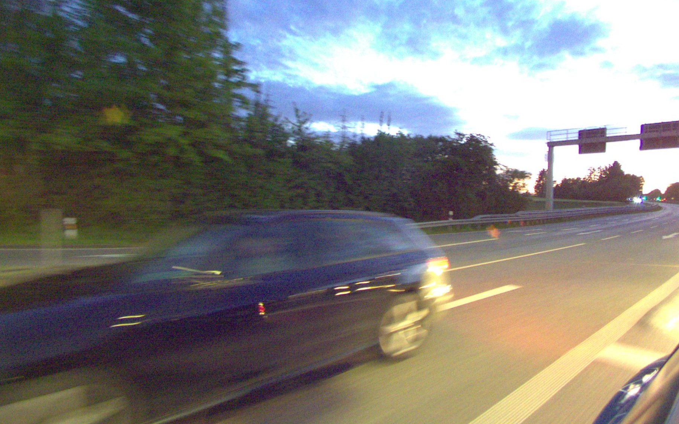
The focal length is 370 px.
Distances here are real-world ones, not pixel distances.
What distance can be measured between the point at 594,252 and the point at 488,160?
20.9m

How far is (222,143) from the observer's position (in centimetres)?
2013

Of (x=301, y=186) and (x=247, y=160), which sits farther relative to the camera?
(x=301, y=186)

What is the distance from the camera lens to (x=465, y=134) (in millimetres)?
32480

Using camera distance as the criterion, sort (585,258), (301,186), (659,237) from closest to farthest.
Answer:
(585,258) → (659,237) → (301,186)

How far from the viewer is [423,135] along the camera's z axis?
3598 centimetres

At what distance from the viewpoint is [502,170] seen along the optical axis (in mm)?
36331

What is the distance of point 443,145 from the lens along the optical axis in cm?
3121

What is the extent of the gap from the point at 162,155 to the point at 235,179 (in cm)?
383

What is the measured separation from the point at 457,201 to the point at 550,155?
1400 centimetres

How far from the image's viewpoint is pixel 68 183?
18130 millimetres

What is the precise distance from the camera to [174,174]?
59.0ft

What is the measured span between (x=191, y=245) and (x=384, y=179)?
23.6m

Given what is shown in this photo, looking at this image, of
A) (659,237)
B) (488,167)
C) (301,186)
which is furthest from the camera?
(488,167)

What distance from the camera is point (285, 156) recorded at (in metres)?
24.7

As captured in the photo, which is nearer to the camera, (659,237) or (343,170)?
(659,237)

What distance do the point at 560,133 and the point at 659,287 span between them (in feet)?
113

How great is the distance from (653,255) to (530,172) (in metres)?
28.4

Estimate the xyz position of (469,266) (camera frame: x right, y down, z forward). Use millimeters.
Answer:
(3153, 1279, 9062)

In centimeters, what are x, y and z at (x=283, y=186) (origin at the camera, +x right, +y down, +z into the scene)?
(-332, -148, 2200)

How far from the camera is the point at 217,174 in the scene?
18.8 metres

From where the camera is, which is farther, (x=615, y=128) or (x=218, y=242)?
(x=615, y=128)

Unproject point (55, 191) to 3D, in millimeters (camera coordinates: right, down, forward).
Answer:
(-13845, -972, 17790)
